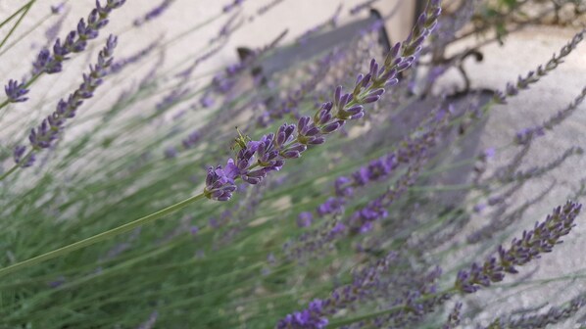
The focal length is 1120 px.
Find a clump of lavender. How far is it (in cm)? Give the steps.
Location: (68, 107)
Endpoints: (19, 164), (117, 40)
Size in pixels = sqrt((117 - 19)^2 + (164 - 40)^2) = 158 px
Real size ≈ 7.0 cm
Depth = focal length * real size / size in pixels = 1120 * 7.0 / 158 = 49.6 cm
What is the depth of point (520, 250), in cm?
48.2
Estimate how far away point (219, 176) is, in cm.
40.1
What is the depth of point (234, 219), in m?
0.588
